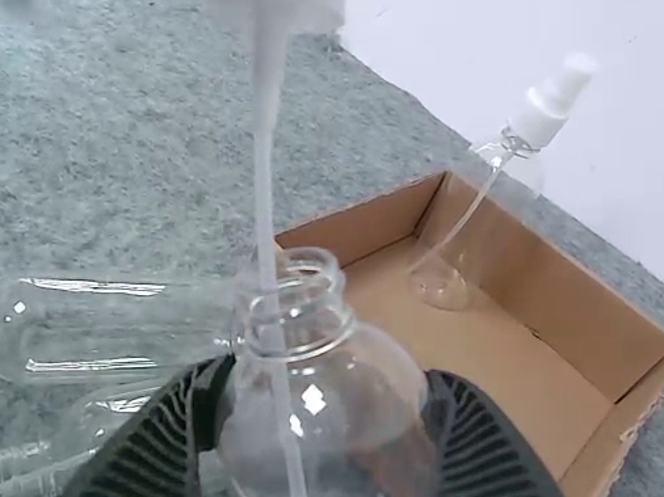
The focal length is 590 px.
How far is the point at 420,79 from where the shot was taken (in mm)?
525

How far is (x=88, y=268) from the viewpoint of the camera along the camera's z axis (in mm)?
277

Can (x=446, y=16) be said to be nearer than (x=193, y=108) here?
No

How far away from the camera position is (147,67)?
427 mm

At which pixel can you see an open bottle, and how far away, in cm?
(330, 464), 11.2 cm

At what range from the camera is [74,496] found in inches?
3.18

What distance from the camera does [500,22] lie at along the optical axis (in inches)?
18.20

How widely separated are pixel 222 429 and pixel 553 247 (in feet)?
0.84

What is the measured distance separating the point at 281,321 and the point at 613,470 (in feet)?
0.59

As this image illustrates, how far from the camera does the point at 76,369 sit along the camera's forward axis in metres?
0.24

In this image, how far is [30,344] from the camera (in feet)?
0.79

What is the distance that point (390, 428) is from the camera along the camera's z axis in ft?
0.37

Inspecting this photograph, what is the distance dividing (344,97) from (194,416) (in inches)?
16.53

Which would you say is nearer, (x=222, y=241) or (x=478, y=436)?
(x=478, y=436)

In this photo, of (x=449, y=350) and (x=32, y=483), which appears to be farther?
(x=449, y=350)

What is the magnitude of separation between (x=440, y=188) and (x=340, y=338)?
25.4cm

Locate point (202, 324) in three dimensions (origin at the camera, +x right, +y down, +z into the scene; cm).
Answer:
(-6.0, 3.5, 27.4)

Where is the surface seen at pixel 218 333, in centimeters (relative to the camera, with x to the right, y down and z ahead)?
(-5.2, 3.9, 27.3)
